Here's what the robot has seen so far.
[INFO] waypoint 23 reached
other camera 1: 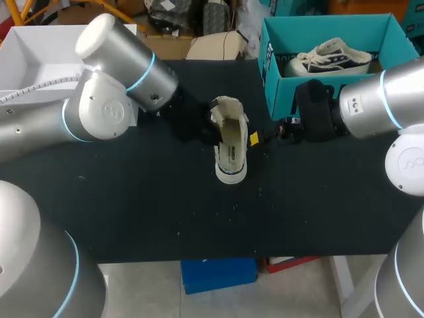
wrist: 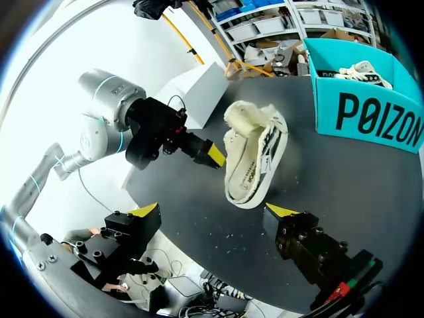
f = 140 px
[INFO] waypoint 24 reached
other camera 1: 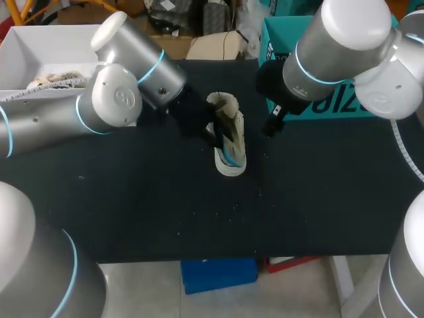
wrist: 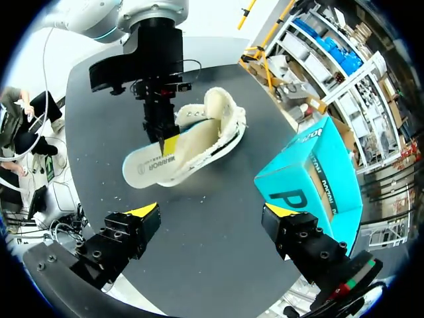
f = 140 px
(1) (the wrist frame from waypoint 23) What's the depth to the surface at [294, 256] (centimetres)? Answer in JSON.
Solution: {"value_cm": 5.1}
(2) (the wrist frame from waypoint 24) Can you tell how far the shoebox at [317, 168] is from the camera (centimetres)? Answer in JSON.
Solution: {"value_cm": 41.4}
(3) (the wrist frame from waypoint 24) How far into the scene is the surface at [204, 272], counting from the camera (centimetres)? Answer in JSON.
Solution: {"value_cm": 23.1}
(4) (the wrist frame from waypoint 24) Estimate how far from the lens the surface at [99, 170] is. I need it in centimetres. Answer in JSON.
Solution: {"value_cm": 23.5}
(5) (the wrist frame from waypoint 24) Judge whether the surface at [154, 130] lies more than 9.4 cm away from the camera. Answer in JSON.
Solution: {"value": true}
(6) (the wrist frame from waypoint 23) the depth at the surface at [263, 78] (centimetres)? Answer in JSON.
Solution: {"value_cm": 50.2}
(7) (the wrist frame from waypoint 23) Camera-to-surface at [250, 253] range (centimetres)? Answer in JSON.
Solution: {"value_cm": 22.2}
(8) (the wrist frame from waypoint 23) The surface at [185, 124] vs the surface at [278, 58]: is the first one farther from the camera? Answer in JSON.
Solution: {"value": false}
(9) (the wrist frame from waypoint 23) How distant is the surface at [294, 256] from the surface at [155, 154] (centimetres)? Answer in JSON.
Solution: {"value_cm": 22.6}
